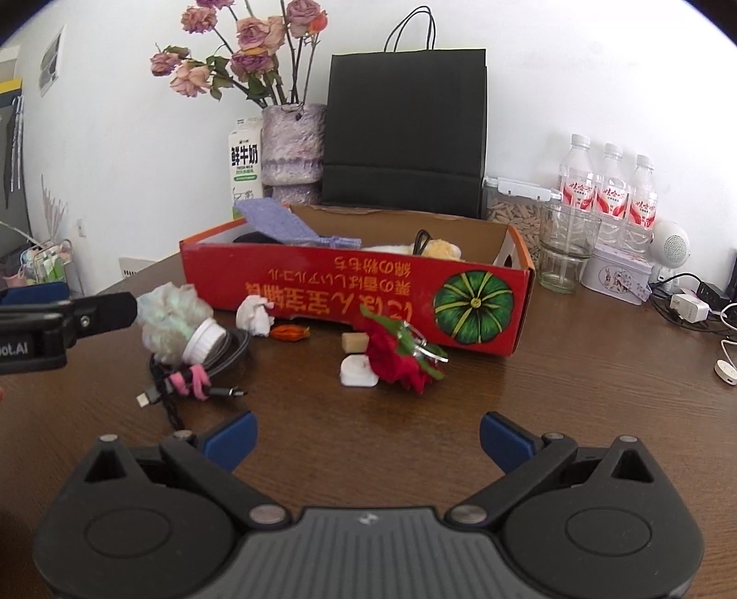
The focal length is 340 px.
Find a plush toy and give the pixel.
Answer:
(438, 249)

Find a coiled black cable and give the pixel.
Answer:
(198,369)

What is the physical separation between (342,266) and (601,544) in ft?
0.80

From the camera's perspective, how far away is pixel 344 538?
0.162ft

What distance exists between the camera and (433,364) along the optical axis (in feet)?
0.76

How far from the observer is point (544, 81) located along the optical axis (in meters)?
0.40

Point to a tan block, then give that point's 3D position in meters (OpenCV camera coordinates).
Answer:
(353, 341), at (-0.013, 0.007, 0.261)

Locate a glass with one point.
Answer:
(567, 249)

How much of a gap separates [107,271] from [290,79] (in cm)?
118.5

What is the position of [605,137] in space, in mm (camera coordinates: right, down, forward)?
(396, -329, 404)

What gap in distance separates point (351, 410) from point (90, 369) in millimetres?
248

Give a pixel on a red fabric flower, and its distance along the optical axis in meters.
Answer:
(399, 357), 0.211 meters

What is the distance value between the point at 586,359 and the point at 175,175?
1006 mm

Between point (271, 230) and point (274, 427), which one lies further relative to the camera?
point (271, 230)

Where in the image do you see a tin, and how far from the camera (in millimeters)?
(615,274), 393 millimeters

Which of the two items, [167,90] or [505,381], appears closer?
[505,381]

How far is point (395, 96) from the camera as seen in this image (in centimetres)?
42.2

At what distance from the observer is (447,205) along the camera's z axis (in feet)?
1.54

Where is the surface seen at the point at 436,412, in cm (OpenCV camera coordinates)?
(4.3, 5.2, 21.8)

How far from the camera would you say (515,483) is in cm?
6.5

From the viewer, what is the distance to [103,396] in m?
0.21

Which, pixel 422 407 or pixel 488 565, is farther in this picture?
pixel 422 407

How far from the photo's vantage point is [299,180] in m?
0.53
